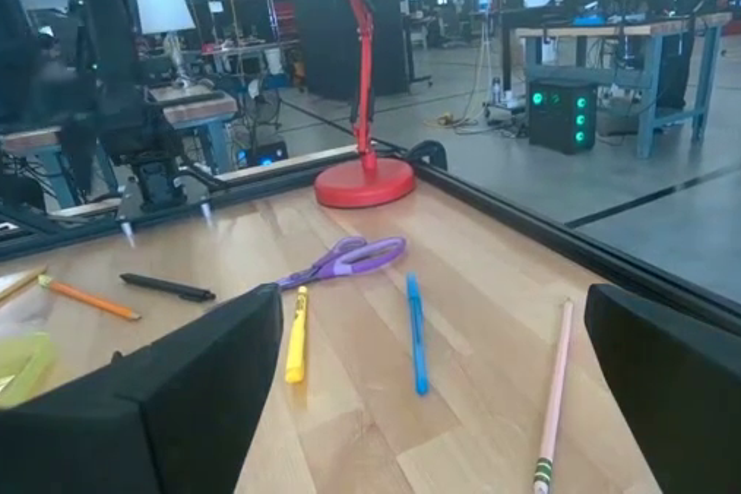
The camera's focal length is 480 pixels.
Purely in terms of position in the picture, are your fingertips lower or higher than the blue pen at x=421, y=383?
higher
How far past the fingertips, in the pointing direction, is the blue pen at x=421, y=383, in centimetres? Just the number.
17.3
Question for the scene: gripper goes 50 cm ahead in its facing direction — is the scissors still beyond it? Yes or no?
no
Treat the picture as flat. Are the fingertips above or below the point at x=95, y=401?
above
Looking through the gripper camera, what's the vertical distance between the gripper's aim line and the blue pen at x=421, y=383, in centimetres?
down by 15.7
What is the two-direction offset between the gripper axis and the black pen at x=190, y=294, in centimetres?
left by 22.1 / down by 17.0
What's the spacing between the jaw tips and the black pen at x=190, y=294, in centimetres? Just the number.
42.9
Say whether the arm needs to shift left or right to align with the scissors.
left
